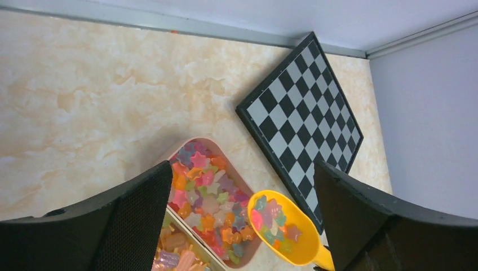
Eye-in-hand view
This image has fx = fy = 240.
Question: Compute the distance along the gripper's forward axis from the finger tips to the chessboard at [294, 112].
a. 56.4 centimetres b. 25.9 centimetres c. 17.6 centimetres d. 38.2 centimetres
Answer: b.

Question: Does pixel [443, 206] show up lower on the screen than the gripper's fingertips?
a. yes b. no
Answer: a.

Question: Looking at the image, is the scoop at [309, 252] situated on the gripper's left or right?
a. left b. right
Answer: b.

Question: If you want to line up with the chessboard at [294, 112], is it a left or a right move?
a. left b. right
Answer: b.

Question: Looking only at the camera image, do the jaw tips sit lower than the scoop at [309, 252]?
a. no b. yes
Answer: a.

